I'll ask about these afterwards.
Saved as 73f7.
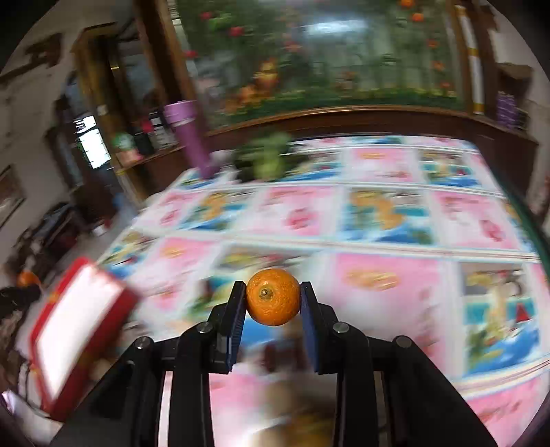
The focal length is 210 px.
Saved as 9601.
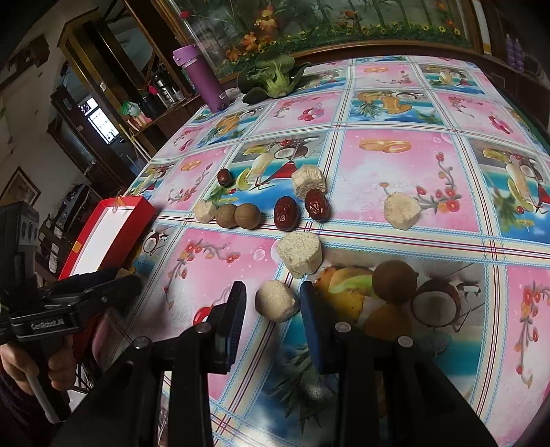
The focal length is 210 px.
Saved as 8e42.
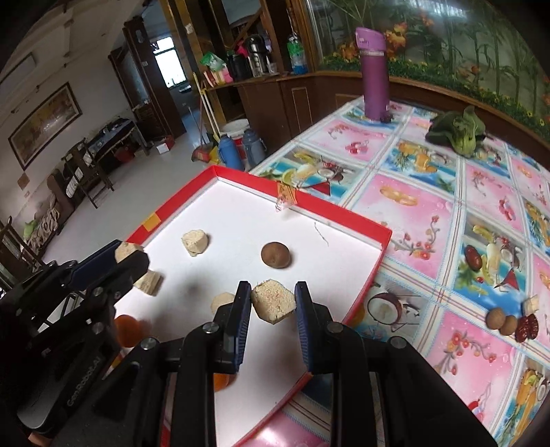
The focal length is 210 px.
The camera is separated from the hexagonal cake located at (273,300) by 11 centimeters.
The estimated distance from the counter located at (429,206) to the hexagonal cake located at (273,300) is 23 centimeters.
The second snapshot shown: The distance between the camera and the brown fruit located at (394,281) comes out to 9 centimeters.
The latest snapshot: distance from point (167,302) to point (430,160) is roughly 43 centimeters
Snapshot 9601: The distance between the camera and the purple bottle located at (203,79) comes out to 41 centimeters.
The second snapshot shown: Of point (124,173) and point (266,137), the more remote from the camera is point (124,173).
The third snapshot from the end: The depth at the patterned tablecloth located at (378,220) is 25 centimeters.
